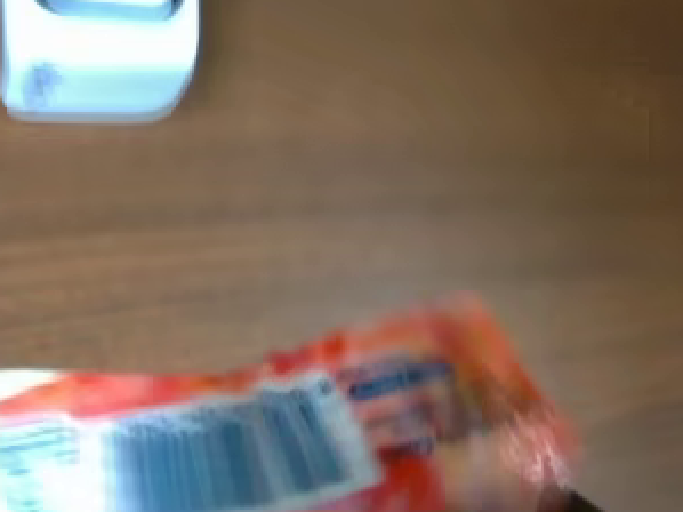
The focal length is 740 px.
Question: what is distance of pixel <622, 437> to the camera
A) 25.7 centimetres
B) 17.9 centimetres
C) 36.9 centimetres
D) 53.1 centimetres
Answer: D

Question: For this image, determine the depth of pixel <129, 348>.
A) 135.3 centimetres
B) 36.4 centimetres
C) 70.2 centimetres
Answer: B

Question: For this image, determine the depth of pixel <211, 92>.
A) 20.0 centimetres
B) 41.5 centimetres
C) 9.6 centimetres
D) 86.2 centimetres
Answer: B

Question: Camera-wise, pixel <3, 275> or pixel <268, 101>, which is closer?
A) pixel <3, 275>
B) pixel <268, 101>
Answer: A

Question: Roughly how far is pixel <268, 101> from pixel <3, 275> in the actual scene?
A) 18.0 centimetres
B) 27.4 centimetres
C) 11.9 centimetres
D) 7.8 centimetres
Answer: A

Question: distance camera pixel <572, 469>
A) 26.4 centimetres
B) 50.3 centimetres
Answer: B

